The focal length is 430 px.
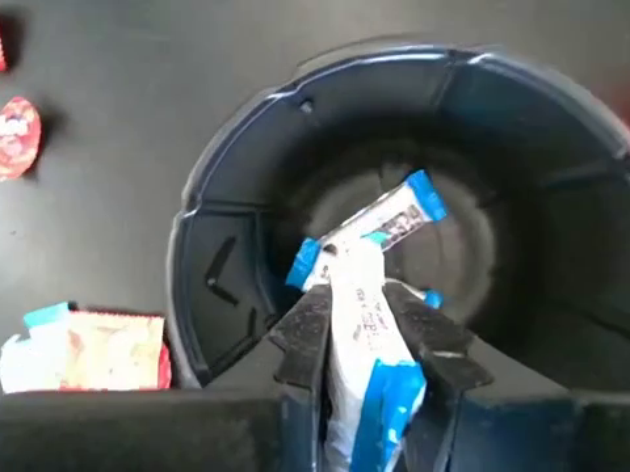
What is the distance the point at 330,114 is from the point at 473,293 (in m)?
0.149

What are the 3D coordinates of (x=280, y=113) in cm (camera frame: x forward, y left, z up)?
(16.1, 1.3, 4.6)

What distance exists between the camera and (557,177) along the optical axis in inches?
7.12

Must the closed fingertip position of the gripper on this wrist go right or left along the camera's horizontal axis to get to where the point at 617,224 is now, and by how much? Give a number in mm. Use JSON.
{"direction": "right", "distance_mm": 97}

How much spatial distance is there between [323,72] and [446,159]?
0.135 metres

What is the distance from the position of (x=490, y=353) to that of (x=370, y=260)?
0.150 feet

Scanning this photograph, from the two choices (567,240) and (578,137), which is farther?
(567,240)

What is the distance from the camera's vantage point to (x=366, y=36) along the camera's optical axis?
27.3 cm

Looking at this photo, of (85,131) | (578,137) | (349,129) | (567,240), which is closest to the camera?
(578,137)

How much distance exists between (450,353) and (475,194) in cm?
21.4

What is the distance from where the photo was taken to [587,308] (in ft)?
0.565

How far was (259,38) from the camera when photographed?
284 millimetres

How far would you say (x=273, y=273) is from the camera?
255 millimetres

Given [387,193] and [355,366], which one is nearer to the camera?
[355,366]

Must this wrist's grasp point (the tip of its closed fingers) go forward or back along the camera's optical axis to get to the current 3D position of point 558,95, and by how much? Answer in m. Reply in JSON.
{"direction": "forward", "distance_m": 0.029}

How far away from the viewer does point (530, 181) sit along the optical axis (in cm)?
20.3

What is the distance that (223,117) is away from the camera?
0.291 meters

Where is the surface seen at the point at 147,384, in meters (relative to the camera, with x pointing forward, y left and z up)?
(0.291, 0.115, -0.102)

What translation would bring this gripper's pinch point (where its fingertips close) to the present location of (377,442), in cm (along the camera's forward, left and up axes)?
(-4.0, 0.0, -1.6)

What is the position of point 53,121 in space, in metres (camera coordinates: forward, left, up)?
(0.312, 0.194, 0.085)

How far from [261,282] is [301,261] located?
34mm

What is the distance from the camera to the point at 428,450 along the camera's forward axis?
2.99 inches

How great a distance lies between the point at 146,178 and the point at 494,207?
23.4 cm

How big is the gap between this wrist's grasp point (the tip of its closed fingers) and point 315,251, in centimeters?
15.6

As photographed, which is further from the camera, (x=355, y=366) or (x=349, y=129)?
(x=349, y=129)

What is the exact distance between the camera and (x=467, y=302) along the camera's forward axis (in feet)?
0.872

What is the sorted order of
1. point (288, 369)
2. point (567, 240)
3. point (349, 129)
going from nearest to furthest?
point (288, 369) < point (567, 240) < point (349, 129)
